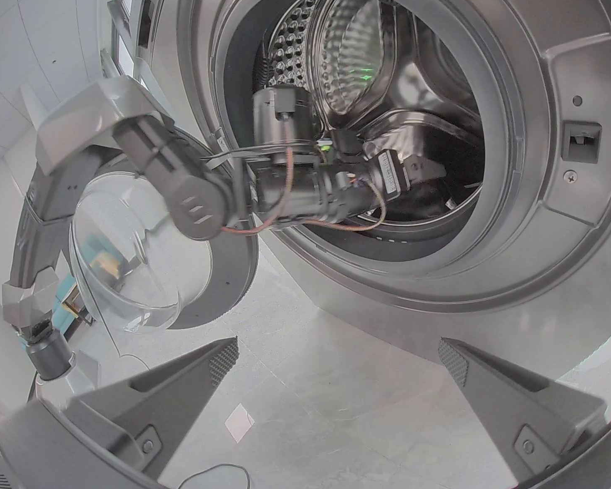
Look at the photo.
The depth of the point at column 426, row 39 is 22 centimetres.
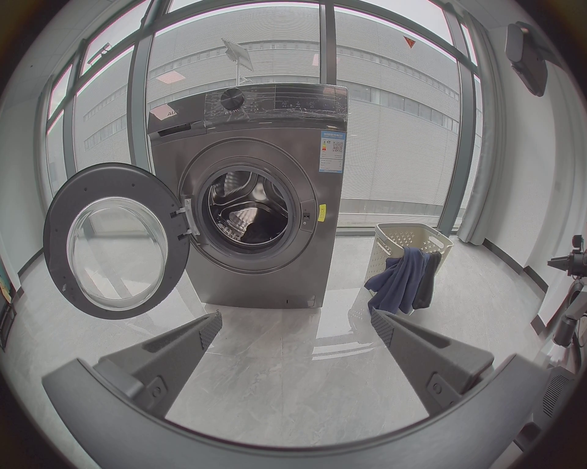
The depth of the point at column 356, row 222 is 140 centimetres.
